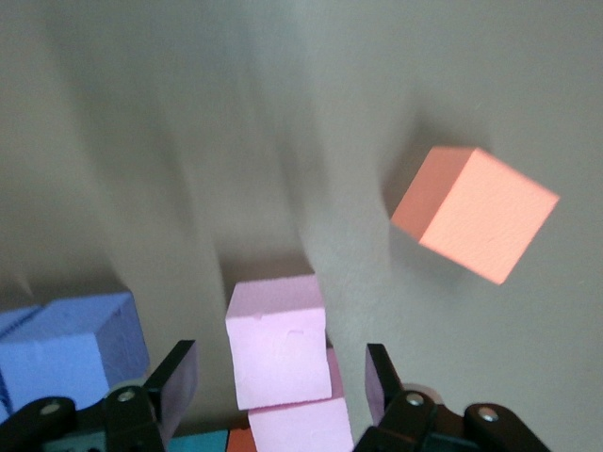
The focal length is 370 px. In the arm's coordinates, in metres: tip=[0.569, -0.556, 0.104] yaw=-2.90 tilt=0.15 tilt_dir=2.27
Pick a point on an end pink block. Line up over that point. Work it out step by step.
End pink block: at (277, 349)
Spot straight below the gripper: (281, 325)
Error right in the image ≈ -0.003 m
Error up in the image ≈ -0.015 m
Image right, in the arm's axes = (cos(yaw), sin(yaw)) = (cos(-2.90), sin(-2.90)) = (-0.971, -0.239)
Image up, in the arm's axes = (-sin(yaw), cos(yaw)) = (0.239, -0.971)
Move = error right · image right + error up · image up = -0.003 · (-0.971, -0.239) + (-0.015) · (0.239, -0.971) = (-0.001, 0.015) m
New position = tip + move = (0.569, -0.556) + (-0.001, 0.015) = (0.568, -0.541) m
Distance to move = √((-0.001)² + 0.015²) = 0.015 m
Lined up before moving (within 0.02 m)? 0.015 < 0.02, so yes
